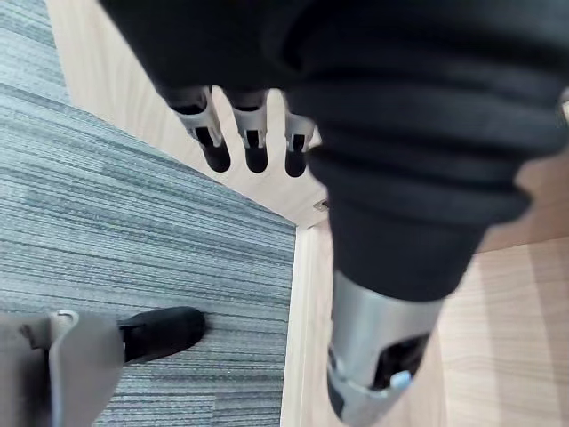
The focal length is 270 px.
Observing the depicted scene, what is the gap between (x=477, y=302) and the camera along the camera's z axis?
1.752ft

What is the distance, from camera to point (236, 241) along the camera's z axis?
51.0cm

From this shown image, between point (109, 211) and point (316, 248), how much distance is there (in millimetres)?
357

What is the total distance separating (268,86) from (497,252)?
25.12 inches

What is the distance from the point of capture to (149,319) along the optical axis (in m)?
0.402

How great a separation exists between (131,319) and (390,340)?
1.451ft

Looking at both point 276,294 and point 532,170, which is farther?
point 276,294

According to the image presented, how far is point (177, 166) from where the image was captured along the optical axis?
1.632 ft

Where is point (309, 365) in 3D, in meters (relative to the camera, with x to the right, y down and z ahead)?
(0.031, 0.248, 0.454)

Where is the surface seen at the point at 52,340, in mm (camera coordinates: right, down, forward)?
(-161, 81, 178)

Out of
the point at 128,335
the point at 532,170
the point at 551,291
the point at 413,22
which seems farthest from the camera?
the point at 551,291

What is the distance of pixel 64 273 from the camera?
38.3 cm

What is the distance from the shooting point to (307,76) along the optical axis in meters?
0.052

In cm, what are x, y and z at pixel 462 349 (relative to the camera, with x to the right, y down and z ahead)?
(33.9, 25.8, 52.9)

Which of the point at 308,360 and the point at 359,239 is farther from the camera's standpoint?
the point at 308,360

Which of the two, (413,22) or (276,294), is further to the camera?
(276,294)

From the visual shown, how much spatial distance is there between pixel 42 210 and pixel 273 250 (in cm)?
37.0

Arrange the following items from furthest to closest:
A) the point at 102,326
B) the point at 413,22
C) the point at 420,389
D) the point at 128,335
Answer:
the point at 420,389 → the point at 128,335 → the point at 102,326 → the point at 413,22

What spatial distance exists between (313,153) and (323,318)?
0.468 m

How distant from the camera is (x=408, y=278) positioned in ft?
0.173

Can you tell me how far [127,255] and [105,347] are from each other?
222mm

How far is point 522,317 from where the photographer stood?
47.2 cm

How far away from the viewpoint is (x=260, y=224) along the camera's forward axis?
21.40 inches
